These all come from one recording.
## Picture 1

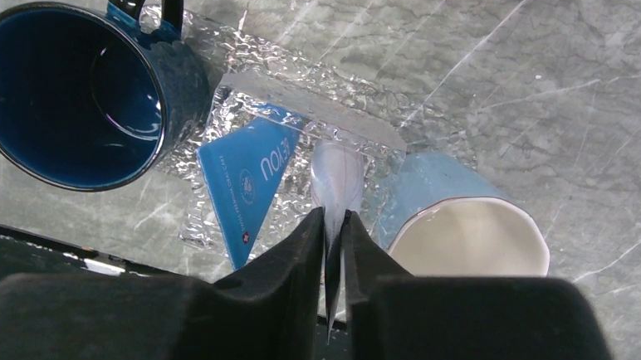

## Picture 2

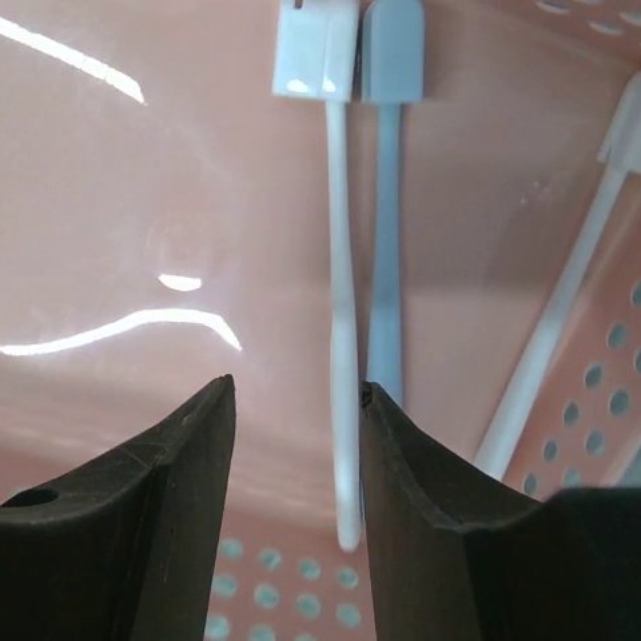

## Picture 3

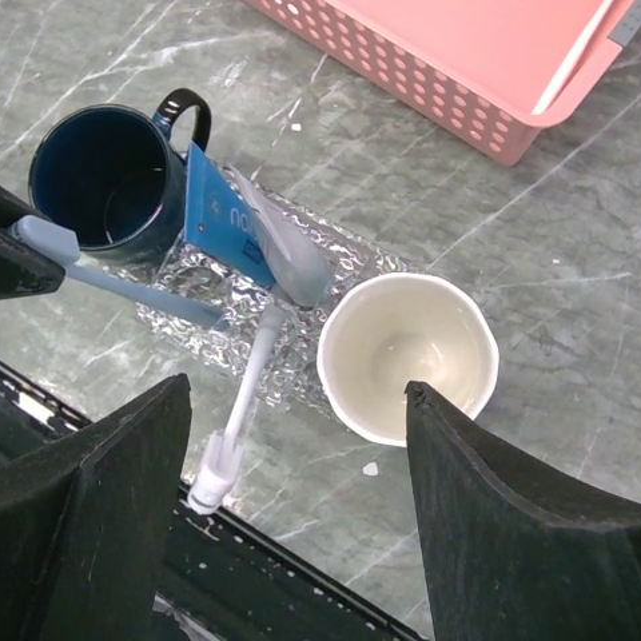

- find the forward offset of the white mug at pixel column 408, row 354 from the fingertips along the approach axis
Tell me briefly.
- Estimated 11.7 cm.
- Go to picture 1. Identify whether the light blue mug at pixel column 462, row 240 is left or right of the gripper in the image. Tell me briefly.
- Easy: right.
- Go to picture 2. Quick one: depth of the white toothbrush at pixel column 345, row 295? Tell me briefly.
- Depth: 19.0 cm.
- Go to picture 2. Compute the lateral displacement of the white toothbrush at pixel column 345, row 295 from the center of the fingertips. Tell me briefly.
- Around 1.5 cm to the right.
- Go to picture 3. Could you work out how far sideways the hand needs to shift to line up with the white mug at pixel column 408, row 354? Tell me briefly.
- It's 5.8 cm to the right.
